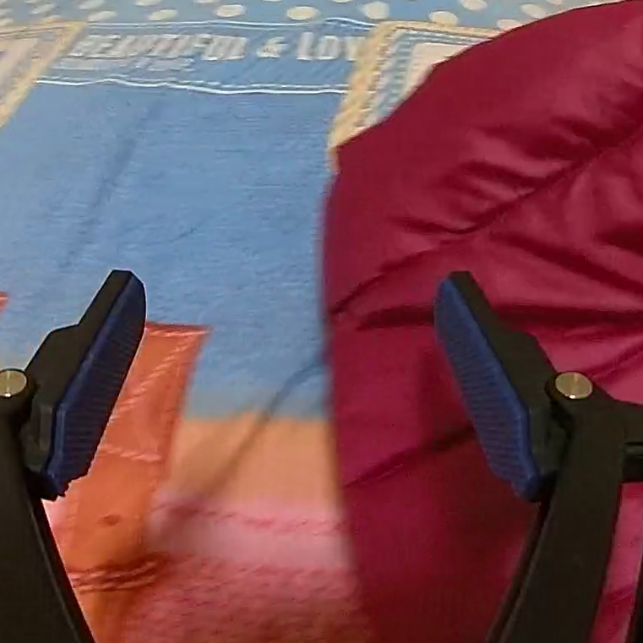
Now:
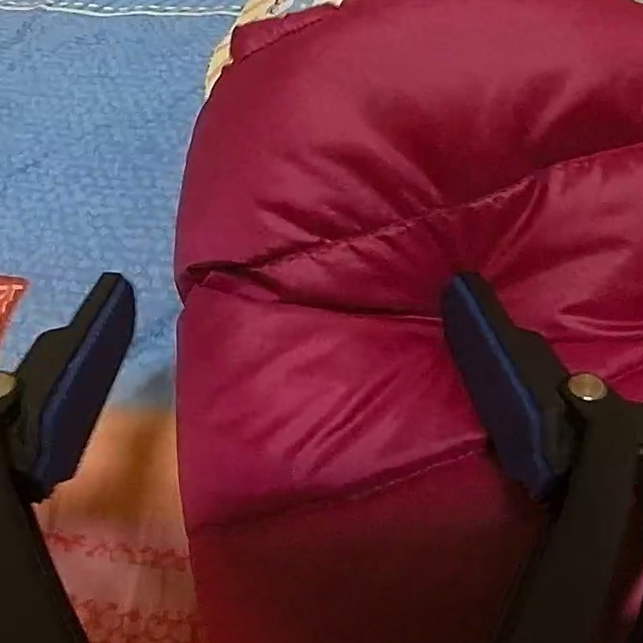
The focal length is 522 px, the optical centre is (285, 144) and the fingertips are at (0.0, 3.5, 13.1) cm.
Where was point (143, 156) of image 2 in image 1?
[289, 222]
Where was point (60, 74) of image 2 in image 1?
[200, 149]
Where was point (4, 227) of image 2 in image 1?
[177, 284]
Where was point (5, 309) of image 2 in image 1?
[189, 352]
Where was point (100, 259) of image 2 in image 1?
[269, 307]
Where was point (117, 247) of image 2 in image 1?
[283, 296]
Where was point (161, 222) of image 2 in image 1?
[313, 275]
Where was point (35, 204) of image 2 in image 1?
[202, 263]
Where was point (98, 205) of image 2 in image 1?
[259, 263]
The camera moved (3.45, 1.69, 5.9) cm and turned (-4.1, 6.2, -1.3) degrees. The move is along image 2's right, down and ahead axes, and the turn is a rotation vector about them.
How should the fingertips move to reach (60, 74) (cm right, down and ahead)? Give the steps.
Same point in image 1: (200, 149)
Lens distortion: too large to triangulate
Depth by eye ≈ 27.5 cm
Right of the camera ≈ -12.8 cm
Down from the camera ≈ -4.0 cm
From the fingertips = (right, down, depth) − fingertips = (-12.8, -4.0, 27.5) − (0.0, 3.5, 13.1) = (-12.8, -7.5, 14.4) cm
Between the fingers? no
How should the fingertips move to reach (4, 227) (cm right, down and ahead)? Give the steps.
Same point in image 1: (177, 284)
Lens distortion: too large to triangulate
Depth by eye ≈ 19.4 cm
Right of the camera ≈ -11.8 cm
Down from the camera ≈ 3.5 cm
From the fingertips = (right, down, depth) − fingertips = (-11.8, 3.5, 19.4) − (0.0, 3.5, 13.1) = (-11.8, 0.0, 6.3) cm
Between the fingers? no
